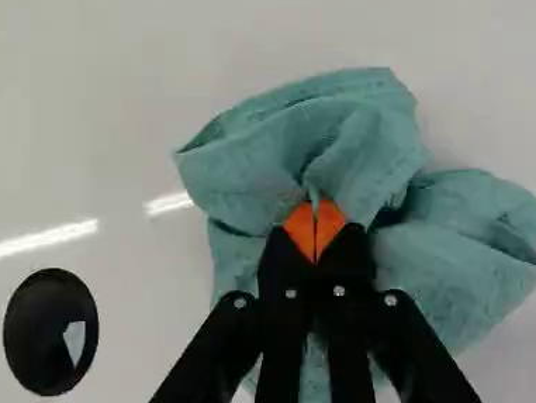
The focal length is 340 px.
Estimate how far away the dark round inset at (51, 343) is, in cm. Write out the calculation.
Actual span ≈ 8.7 cm
Edge pixels: (51, 268), (51, 395)
Span in the image = 395 - 268 = 127 px
Depth = focal length · actual span / span in the image = 340 · 8.7 / 127 = 23.3 cm
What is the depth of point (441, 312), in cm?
15.9
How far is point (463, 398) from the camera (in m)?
0.092
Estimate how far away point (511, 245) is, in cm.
17.4
